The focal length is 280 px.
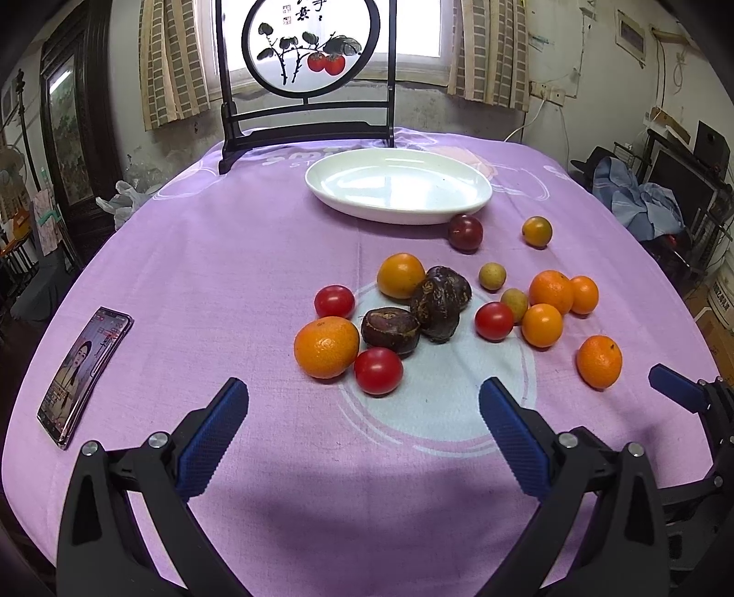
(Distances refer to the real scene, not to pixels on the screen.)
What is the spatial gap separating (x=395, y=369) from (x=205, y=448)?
4.70 inches

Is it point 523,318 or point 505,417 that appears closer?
point 505,417

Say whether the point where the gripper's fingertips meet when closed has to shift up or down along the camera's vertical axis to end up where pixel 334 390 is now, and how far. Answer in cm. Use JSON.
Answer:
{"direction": "down", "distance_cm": 2.3}

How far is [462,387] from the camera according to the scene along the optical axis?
0.584 feet

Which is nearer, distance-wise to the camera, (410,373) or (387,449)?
(387,449)

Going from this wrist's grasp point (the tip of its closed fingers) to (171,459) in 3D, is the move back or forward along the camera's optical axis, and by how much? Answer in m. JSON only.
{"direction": "back", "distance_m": 0.073}

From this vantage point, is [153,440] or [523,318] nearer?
[153,440]

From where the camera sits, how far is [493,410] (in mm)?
95

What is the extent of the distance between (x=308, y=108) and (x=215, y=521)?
2.052ft

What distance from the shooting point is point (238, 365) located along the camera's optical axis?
0.190 metres

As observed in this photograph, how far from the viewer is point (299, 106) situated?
45.6cm

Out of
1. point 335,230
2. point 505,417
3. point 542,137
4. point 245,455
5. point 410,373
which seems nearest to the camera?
point 505,417

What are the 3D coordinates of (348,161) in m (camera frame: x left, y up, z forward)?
(0.023, 0.231, 0.423)

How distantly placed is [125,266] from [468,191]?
1.609ft

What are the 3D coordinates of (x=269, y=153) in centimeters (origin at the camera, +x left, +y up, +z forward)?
(20.4, 32.5, 53.0)

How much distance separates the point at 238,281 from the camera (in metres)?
0.251

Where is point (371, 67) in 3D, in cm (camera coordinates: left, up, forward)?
(-3.4, 93.7, 84.0)

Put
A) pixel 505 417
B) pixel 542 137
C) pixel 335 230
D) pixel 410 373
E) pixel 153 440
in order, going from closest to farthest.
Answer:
pixel 153 440
pixel 505 417
pixel 410 373
pixel 335 230
pixel 542 137

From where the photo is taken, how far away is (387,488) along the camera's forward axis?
13.4 cm

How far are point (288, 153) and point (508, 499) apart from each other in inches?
24.47

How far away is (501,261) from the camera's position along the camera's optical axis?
27.6cm

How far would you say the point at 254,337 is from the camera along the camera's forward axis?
0.208 m

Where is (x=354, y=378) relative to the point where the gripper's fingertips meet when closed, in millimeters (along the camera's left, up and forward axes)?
(5, -16, 54)

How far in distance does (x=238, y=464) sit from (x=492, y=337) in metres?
0.198

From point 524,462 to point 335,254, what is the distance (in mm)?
245

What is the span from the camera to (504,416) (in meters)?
0.086

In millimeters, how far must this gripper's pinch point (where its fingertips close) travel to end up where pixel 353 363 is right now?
62
